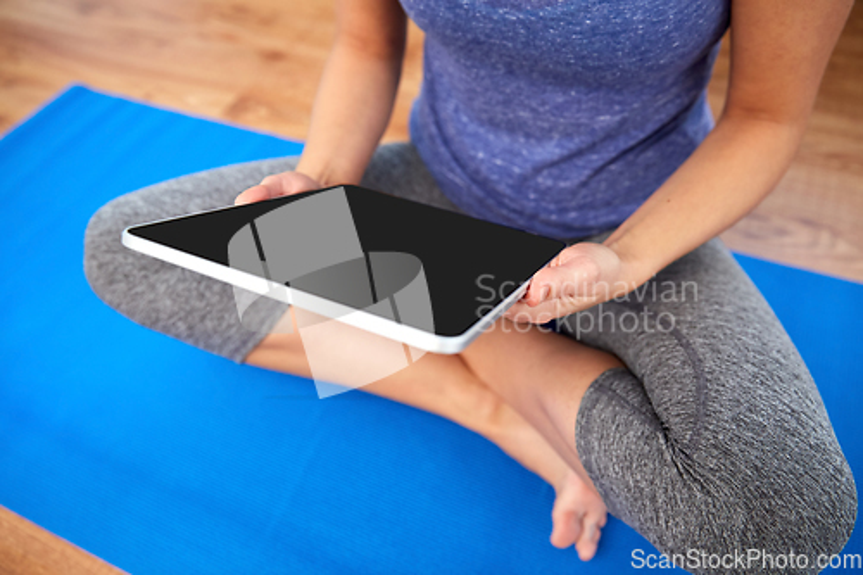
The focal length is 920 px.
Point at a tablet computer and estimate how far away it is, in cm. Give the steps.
Position in the image: (361, 261)
Opposite edges: (123, 233), (527, 282)
Span in pixels = √((527 − 123)² + (282 − 233)²) = 407 px
Actual span ≈ 23.2 cm
Depth = focal length × actual span ÷ span in pixels = 920 × 23.2 ÷ 407 = 52.4 cm
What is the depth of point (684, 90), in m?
0.647
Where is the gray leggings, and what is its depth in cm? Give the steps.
Position in the image: (634, 423)
Opposite edges: (100, 211), (851, 480)
Span in pixels = √((851 − 100)² + (480 − 211)²) = 798 px
Actual span ≈ 50.9 cm
Depth = focal length × actual span ÷ span in pixels = 920 × 50.9 ÷ 798 = 58.7 cm
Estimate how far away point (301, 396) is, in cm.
77.0
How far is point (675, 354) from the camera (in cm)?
60.5
